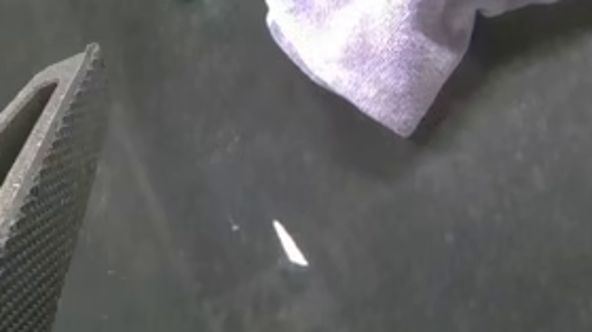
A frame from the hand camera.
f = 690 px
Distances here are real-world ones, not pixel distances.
The vector from the point at (282, 66) to the point at (419, 180) has a length of 85 millimetres.
The distance from the camera to the point at (550, 328) comes out to 243 millimetres.
The point at (330, 288) sits 271 millimetres from the camera.
The real-world distance between the point at (330, 288) and the point at (550, 328) is approximately 81 millimetres.
Looking at the point at (430, 37) and the point at (282, 66), what sits nearer the lens is the point at (430, 37).
A straight line from the point at (533, 72) to the point at (242, 254) would be 142 millimetres long.
